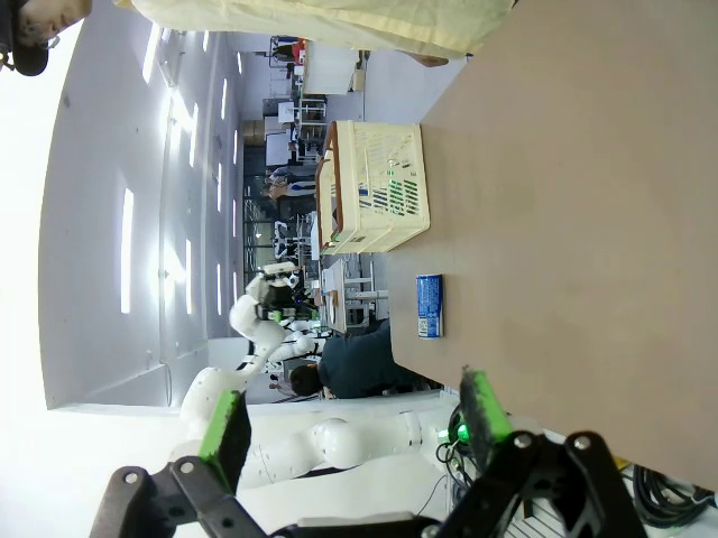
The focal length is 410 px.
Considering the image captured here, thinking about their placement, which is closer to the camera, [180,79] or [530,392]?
[530,392]

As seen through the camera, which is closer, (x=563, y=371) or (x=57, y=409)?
(x=563, y=371)

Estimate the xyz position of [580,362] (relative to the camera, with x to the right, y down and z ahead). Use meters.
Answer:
(0.261, 0.102, 0.422)

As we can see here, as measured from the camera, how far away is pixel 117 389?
102.39 inches

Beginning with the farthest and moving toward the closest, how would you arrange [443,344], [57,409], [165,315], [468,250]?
[165,315]
[57,409]
[443,344]
[468,250]

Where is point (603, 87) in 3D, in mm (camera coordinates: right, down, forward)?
(262, -203, 348)

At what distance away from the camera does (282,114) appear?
5162 millimetres

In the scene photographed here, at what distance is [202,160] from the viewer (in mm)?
4647

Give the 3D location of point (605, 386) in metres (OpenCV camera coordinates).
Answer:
(0.271, 0.121, 0.379)

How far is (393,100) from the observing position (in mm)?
3672

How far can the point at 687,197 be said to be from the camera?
266 mm

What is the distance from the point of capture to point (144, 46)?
2945mm

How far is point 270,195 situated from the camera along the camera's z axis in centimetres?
511.9

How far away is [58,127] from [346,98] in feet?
13.258

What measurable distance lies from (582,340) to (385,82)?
158.43 inches

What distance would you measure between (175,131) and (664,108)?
14.783ft

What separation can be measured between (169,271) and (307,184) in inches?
87.36

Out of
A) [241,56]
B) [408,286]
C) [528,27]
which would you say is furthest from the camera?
[241,56]

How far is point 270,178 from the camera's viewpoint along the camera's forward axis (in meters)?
5.123

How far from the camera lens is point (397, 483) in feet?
5.150

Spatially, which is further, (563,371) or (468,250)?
(468,250)

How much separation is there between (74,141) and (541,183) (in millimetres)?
2768

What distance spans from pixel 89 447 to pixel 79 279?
1142 millimetres
